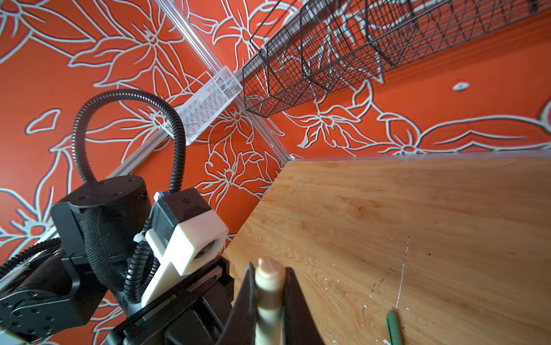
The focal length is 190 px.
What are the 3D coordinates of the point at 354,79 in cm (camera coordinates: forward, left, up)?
(45.7, -18.6, 20.4)

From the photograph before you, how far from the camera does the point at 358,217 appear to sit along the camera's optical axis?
469mm

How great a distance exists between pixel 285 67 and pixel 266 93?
15.9cm

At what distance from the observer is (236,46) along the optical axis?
0.606m

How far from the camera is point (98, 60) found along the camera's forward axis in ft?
1.810

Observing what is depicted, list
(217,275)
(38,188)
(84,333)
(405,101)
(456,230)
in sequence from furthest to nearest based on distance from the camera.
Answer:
(84,333)
(38,188)
(405,101)
(456,230)
(217,275)

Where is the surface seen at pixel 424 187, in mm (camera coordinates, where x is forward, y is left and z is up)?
(418, -311, -29)

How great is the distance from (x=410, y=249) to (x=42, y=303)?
0.487 meters

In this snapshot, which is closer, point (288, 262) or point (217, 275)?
point (217, 275)

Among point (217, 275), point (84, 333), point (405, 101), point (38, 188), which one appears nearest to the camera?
point (217, 275)

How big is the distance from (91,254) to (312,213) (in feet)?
1.605

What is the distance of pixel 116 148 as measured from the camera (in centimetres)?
58.2

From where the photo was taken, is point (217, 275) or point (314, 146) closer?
point (217, 275)

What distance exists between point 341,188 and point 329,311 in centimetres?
29.1

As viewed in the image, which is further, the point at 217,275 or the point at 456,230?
the point at 456,230

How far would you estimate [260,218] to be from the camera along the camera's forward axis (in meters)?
0.728

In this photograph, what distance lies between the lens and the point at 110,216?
0.533 ft

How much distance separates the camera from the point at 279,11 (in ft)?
1.442

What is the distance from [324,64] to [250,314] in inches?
20.37

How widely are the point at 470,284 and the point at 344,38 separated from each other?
436 millimetres

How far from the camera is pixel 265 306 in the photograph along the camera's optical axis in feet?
0.266

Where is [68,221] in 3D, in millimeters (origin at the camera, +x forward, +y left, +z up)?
(166, 181, -40)

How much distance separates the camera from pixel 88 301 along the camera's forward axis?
0.190m
